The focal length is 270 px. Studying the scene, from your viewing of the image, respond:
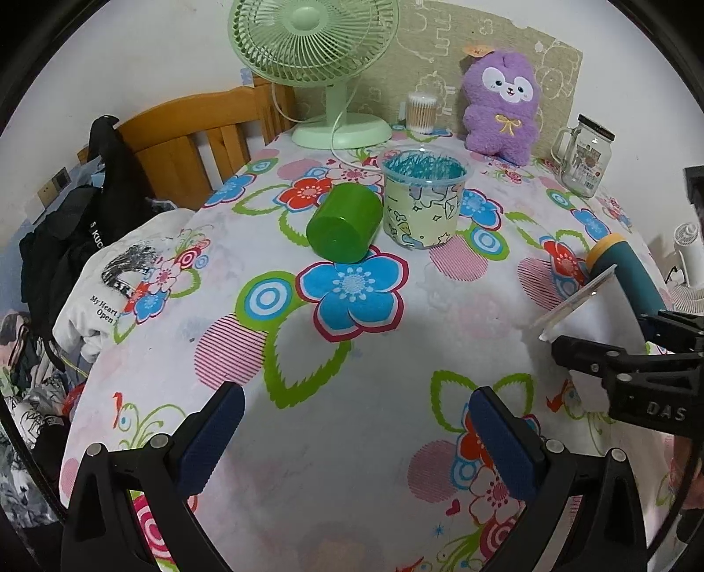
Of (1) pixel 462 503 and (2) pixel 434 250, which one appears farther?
(2) pixel 434 250

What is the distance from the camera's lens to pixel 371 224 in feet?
0.652

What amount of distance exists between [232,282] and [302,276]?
0.061m

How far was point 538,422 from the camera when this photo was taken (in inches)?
5.40

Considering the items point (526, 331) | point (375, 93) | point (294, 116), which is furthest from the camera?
point (294, 116)

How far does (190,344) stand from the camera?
17.7 centimetres

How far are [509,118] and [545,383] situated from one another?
39.7cm

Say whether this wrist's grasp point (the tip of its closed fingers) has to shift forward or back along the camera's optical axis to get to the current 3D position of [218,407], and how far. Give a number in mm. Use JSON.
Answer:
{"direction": "back", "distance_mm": 44}

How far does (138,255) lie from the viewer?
0.364 m

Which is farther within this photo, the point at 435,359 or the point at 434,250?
the point at 434,250

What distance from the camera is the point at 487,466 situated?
0.413ft

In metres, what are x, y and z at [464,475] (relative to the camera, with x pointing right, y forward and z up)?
(0.063, 0.125, -0.097)

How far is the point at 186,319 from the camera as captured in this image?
190 millimetres

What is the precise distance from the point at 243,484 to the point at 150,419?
87 millimetres

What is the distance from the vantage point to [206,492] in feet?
0.386

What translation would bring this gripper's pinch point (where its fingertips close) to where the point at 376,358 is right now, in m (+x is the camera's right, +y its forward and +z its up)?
(0.014, 0.040, 0.002)

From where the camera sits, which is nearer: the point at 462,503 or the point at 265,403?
the point at 462,503

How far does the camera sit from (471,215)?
258 millimetres

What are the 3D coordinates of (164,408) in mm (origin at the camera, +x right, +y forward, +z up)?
(-135, 147, -71)

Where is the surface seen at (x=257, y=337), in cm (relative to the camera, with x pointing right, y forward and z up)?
(-6.8, 18.1, -2.1)

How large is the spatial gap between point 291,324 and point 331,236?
0.071m

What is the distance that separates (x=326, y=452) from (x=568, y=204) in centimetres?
44.2

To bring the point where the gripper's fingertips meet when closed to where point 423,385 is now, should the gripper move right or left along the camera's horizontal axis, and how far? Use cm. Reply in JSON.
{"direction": "right", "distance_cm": 4.2}

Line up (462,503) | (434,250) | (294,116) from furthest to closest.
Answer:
(294,116) → (434,250) → (462,503)

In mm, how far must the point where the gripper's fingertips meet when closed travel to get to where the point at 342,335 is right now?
53

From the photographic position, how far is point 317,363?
0.556ft

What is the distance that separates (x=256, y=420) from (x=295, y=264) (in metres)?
0.128
